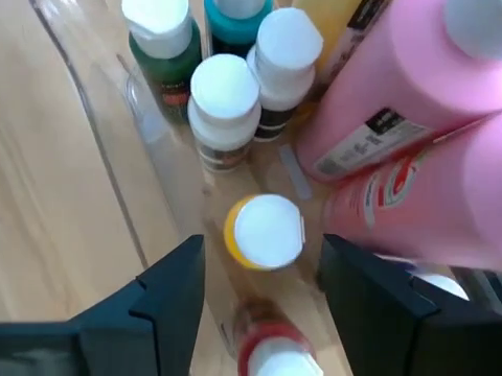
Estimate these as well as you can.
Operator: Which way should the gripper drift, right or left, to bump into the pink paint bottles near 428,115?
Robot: Right.
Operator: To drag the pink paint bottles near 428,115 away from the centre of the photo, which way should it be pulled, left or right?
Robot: Right.
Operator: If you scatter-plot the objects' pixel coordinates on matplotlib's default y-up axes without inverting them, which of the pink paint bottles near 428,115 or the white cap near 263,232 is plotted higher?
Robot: The white cap.
